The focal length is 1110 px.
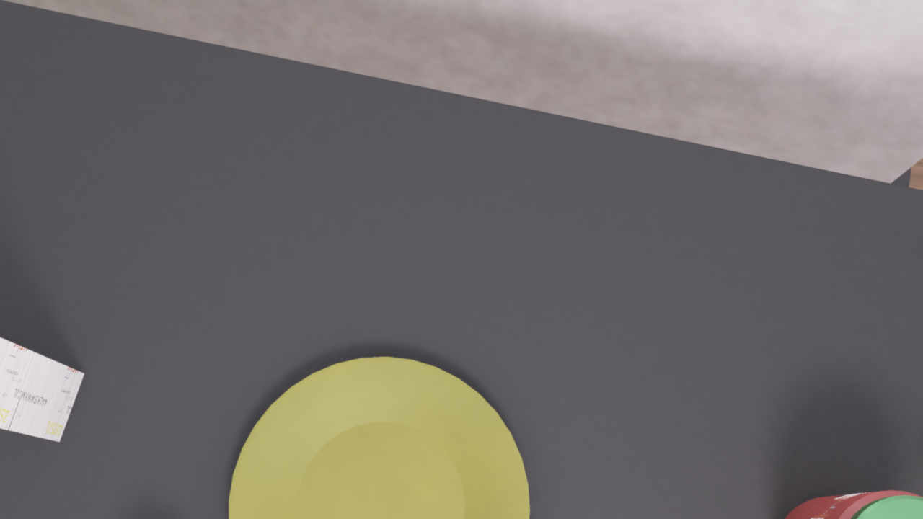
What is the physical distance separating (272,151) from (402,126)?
0.10 metres

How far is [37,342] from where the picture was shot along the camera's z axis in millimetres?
786

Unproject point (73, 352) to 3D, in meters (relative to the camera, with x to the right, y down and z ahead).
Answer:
(-0.275, 0.066, 0.784)

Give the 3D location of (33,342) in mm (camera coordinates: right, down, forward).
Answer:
(-304, 59, 786)

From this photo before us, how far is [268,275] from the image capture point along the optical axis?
79.9 cm

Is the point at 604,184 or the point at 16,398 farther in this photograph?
the point at 604,184

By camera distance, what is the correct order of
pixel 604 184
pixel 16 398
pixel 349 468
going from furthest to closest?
1. pixel 604 184
2. pixel 349 468
3. pixel 16 398

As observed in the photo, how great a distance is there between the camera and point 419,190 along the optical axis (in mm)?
815

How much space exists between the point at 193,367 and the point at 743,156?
429 millimetres

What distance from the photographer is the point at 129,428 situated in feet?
2.53

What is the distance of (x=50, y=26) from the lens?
2.770 ft

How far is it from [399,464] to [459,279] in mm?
138

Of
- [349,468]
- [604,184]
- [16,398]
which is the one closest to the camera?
[16,398]

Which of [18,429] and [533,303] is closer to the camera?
[18,429]

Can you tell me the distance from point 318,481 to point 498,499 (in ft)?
0.41

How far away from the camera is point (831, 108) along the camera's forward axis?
1.22 meters

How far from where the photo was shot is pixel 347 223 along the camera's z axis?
2.652 feet

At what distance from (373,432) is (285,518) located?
83 millimetres

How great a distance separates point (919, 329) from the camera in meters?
0.79

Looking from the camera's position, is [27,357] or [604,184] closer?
[27,357]

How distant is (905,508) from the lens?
62.7 cm

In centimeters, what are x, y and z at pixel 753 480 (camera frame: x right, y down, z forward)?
(20.2, 15.3, 76.6)

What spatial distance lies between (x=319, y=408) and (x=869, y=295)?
0.40 m
